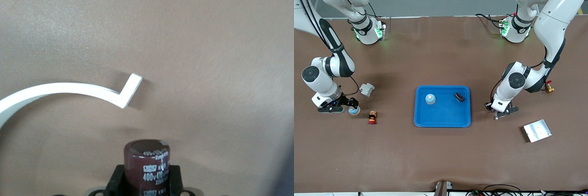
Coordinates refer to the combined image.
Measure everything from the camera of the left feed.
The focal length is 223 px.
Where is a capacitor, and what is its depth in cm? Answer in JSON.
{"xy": [147, 182], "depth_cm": 13.0}
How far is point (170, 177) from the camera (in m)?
0.14
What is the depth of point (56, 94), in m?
0.17
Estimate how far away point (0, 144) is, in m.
0.18
